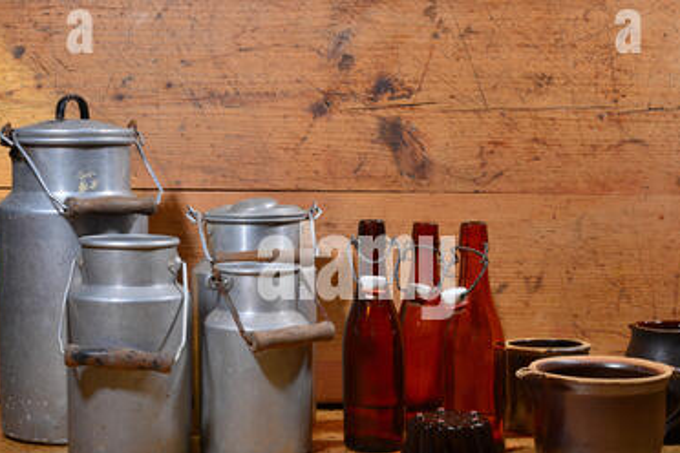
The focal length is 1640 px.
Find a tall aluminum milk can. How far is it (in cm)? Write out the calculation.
Pixel: (46, 249)
Edge pixels: (13, 435), (83, 99)
Size in pixels = √((83 − 13)² + (435 − 99)²) = 343 px
Actual size ≈ 39.5 cm
Depth = focal length × actual size / size in pixels = 1640 × 39.5 / 343 = 188.9 cm
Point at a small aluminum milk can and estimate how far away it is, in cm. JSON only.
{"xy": [258, 366], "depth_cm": 179.8}
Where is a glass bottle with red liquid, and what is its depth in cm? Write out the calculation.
Pixel: (373, 353)
Edge pixels: (371, 220), (373, 452)
Size in pixels = √((373 − 371)² + (452 − 220)²) = 232 px
Actual size ≈ 26.6 cm
Depth = focal length × actual size / size in pixels = 1640 × 26.6 / 232 = 188.0 cm
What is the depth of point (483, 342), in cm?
188.7
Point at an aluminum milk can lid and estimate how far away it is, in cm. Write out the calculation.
Pixel: (256, 212)
Edge pixels: (205, 214), (308, 210)
Size in pixels = √((308 − 205)² + (214 − 210)²) = 103 px
Actual size ≈ 11.8 cm
Depth = focal length × actual size / size in pixels = 1640 × 11.8 / 103 = 187.9 cm
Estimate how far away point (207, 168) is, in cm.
206.1
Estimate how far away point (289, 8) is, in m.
2.039
